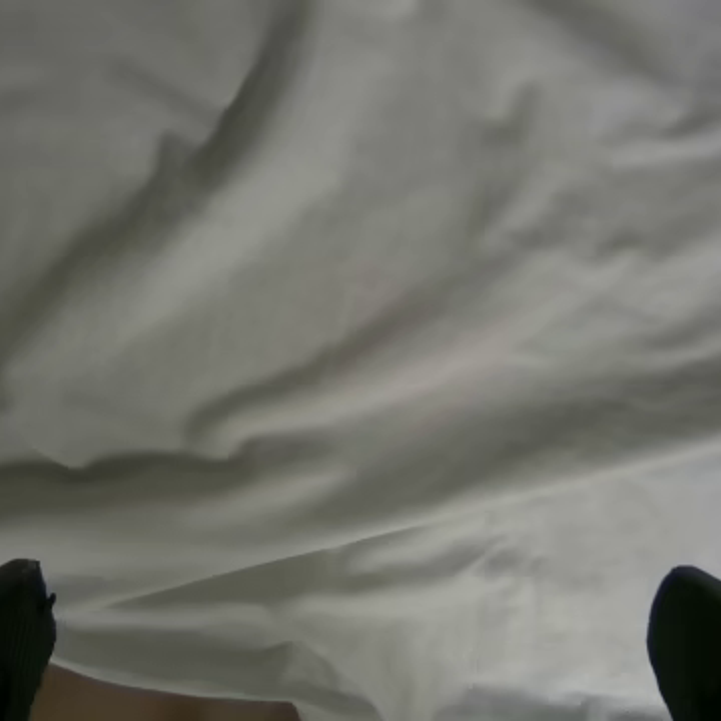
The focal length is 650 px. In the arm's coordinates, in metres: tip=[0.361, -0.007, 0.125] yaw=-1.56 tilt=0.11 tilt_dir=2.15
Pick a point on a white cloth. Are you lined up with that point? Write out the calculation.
White cloth: pixel (367, 319)
Where the gripper would land: (393, 271)
Error right in the picture: about -0.008 m
Error up in the picture: about -0.018 m
Picture right, in the arm's axes = (cos(yaw), sin(yaw)) = (cos(-1.56), sin(-1.56)) = (0.011, -1.000)
Picture up, in the arm's axes = (-sin(yaw), cos(yaw)) = (1.000, 0.011)
Move = error right * picture right + error up * picture up = -0.008 * (0.011, -1.000) + (-0.018) * (1.000, 0.011) = (-0.018, 0.008) m
New position = tip + move = (0.361, -0.007) + (-0.018, 0.008) = (0.343, 0.001) m
Length of the move = sqrt((-0.018)^2 + 0.008^2) = 0.01970 m
Lined up (within 0.02 m)? 0.01970 < 0.02, so yes
